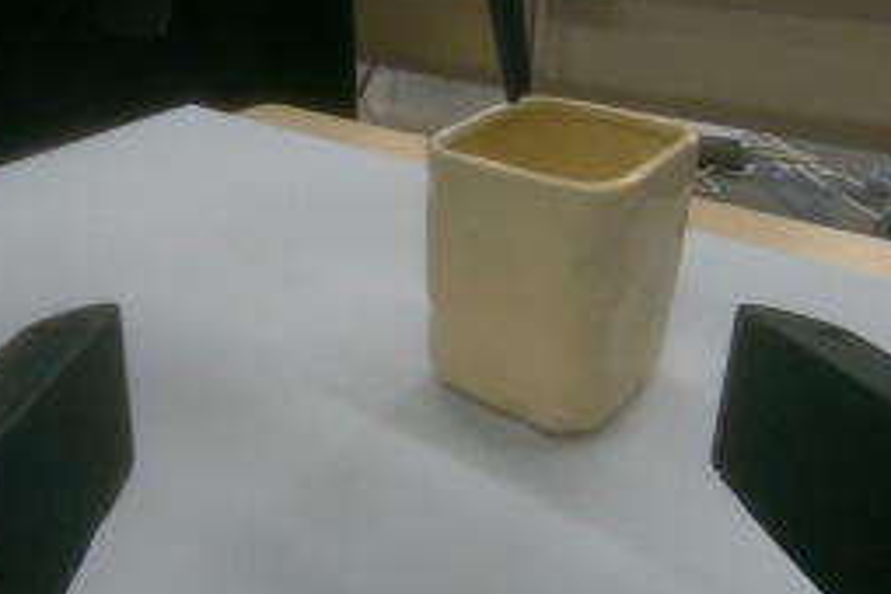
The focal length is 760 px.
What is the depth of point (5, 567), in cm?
6.8
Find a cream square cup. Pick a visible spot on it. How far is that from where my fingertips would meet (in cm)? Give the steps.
Where the fingertips would meet: pixel (412, 338), depth ≈ 11.2 cm
Cream square cup: pixel (571, 218), depth ≈ 24.8 cm
Forward = object depth - fingertip depth = 24.8 - 11.2 = 13.6 cm
Right of the fingertips ≈ 6.2 cm
Down from the fingertips ≈ -3.1 cm
Total distance = sqrt(forward^2 + right^2 + down^2) = sqrt(13.6^2 + 6.2^2 + (-3.1)^2) = 15.3 cm
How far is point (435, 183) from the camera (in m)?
0.284
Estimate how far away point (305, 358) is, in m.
0.358
